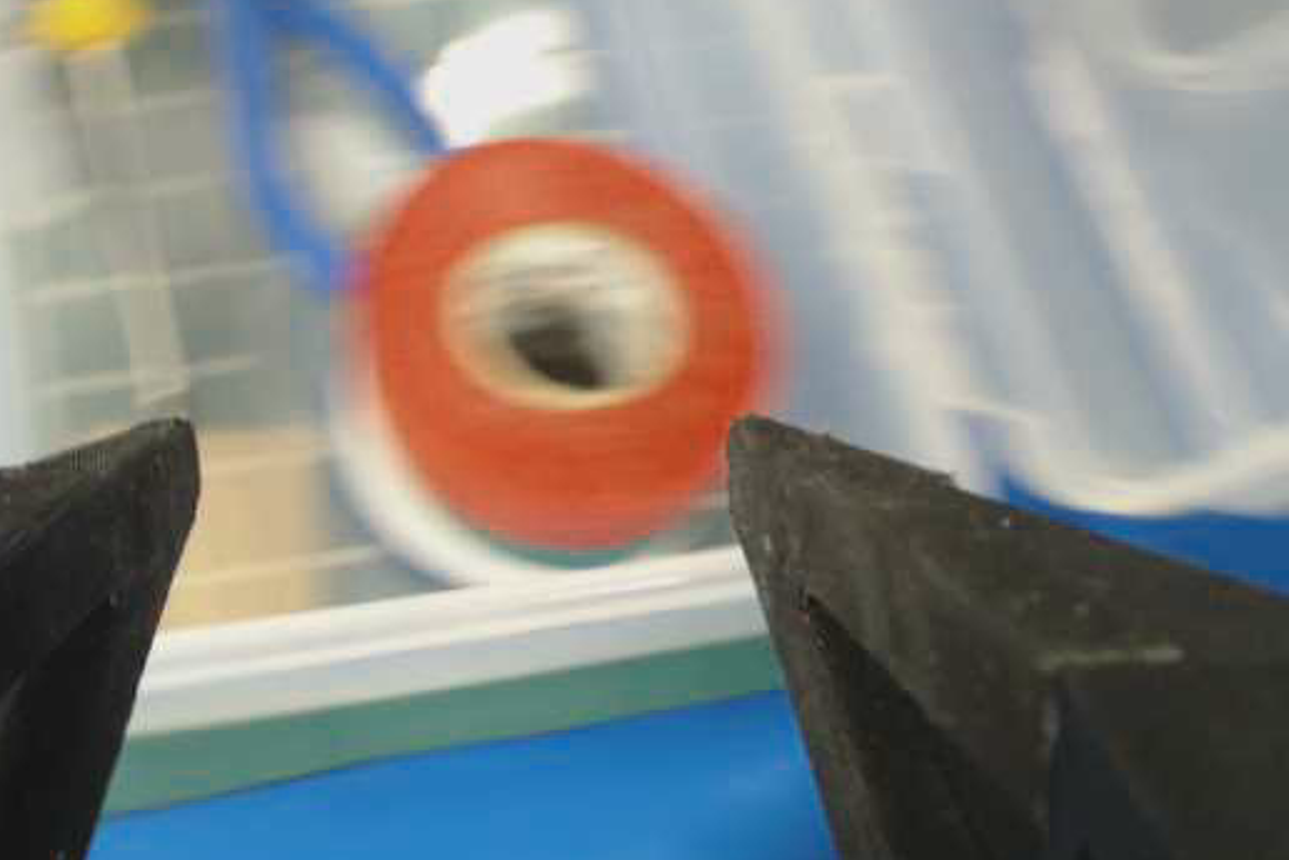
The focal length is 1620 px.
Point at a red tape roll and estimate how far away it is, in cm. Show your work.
Pixel: (558, 458)
Edge pixels: (404, 206), (716, 479)
Span in the image = √((716 − 404)² + (479 − 206)²) = 415 px
Physical span ≈ 7.4 cm
Distance from the camera = focal length × physical span / span in the image = 1620 × 7.4 / 415 = 28.9 cm
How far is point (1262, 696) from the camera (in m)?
0.083
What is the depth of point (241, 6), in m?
0.399
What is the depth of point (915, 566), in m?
0.107
